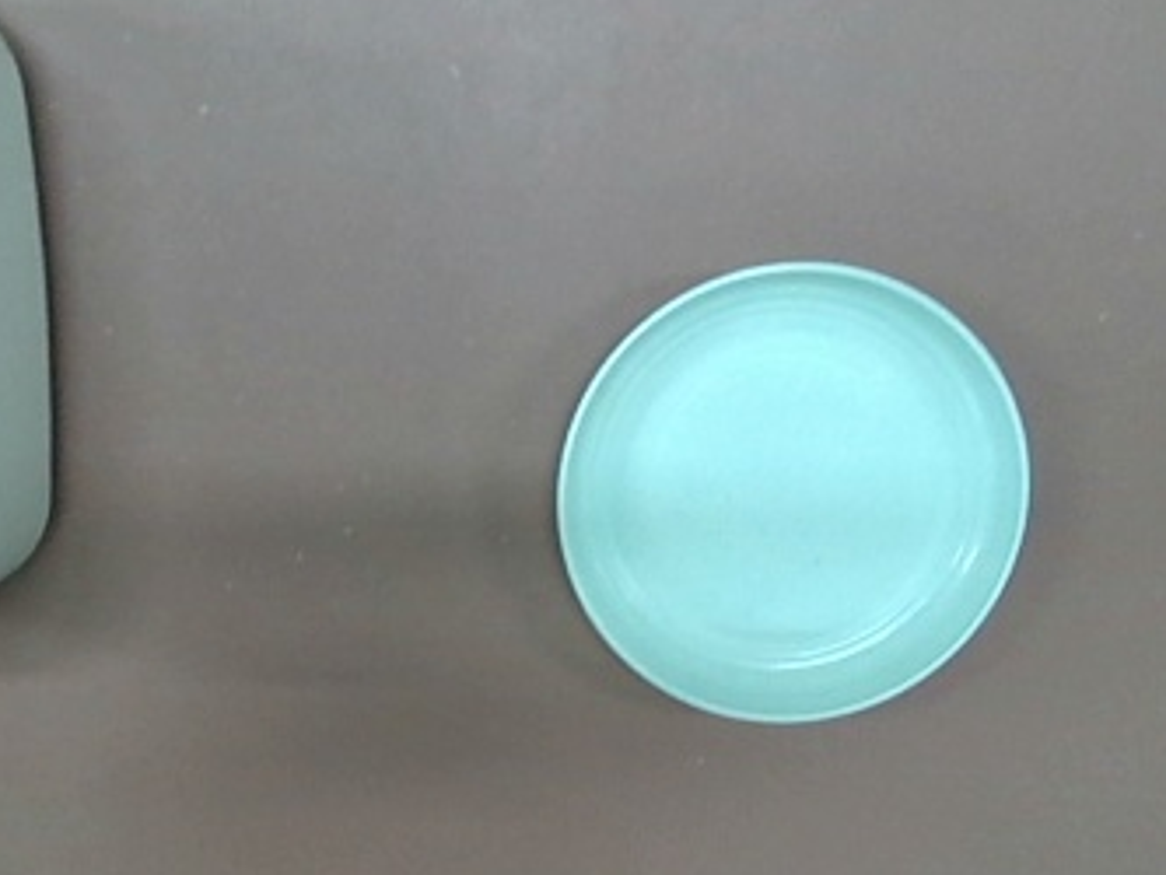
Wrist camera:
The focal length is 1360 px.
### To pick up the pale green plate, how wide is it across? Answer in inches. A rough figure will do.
8 in.

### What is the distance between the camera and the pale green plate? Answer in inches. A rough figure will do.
23 in.

